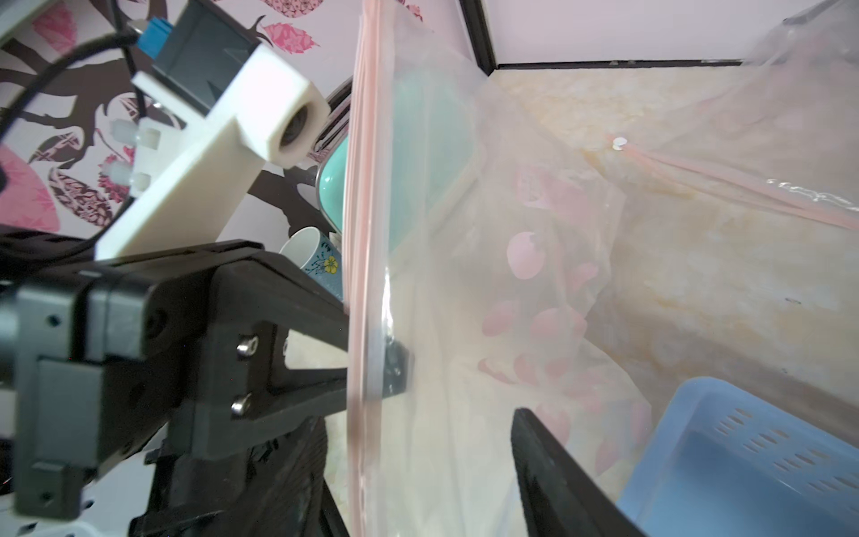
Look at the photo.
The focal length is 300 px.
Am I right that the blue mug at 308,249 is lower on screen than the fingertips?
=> No.
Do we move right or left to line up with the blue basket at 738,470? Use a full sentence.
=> In the photo, the blue basket at 738,470 is found to the right of the gripper.
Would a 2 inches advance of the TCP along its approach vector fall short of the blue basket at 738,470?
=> yes
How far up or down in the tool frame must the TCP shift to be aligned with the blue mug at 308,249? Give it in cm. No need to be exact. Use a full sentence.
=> In the gripper frame, the vertical correction needed to align with the blue mug at 308,249 is 10 centimetres down.
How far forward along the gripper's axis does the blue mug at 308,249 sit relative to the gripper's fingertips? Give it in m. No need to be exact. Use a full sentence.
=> For the fingertips to be even with the blue mug at 308,249, the arm must advance 0.35 metres.
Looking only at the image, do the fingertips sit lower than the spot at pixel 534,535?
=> No.
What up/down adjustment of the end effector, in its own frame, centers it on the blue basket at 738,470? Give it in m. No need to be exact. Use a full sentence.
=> For the arm to point straight at the blue basket at 738,470, its up/down shift in the gripper's own frame is 0.13 metres down.
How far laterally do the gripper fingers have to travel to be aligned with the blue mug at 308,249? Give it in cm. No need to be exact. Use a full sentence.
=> To be in line with the blue mug at 308,249, the fingertips should slide 17 centimetres left.
